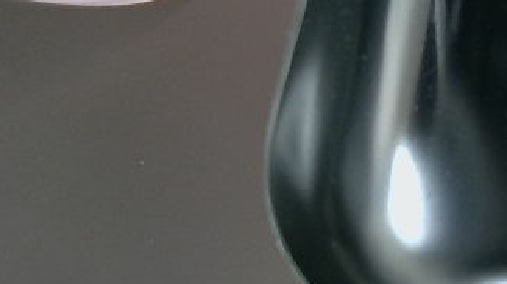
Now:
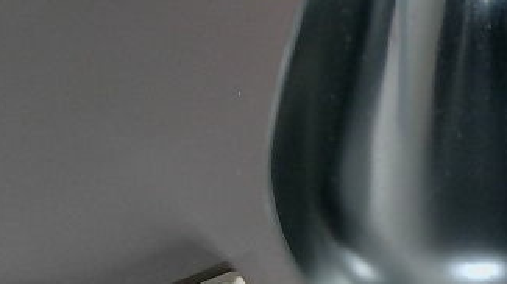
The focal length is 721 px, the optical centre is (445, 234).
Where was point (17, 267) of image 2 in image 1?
out of view
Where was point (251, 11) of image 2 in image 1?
[140, 81]
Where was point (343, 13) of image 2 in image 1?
moved
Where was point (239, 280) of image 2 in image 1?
out of view
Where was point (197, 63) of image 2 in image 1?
[96, 140]
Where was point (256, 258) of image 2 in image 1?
out of view
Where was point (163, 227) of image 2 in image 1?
out of view
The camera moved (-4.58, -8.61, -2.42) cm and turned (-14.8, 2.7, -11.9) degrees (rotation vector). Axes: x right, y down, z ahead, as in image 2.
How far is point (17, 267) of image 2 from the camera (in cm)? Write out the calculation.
Same point in image 1: out of view, so can't triangulate
Estimated depth ~ 36.8 cm
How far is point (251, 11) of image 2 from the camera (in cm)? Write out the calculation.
Same point in image 1: (140, 81)
Lens distortion: small
Without the rotation = (140, 81) rotated by (14.8, -2.7, 11.9) degrees = (127, -209)
Shift in y = -209 - 11 = -220 px
Pixels from centre = -209 - 234 = -443 px
Depth = (focal length * move down - pixels from centre * move ahead) / shift = (721 * (-8.61) - (-443) * (-2.42)) / (-220) = (-6207.81 - 1072.06) / (-220) = -7279.87 / (-220) = 33.1 cm
